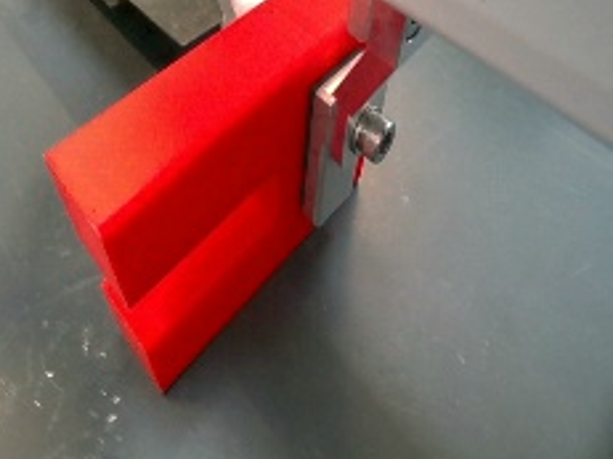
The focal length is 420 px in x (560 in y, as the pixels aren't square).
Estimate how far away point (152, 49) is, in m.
0.214
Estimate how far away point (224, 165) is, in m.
0.101
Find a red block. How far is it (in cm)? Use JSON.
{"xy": [184, 195], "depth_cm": 9.5}
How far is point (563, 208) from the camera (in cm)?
16.6
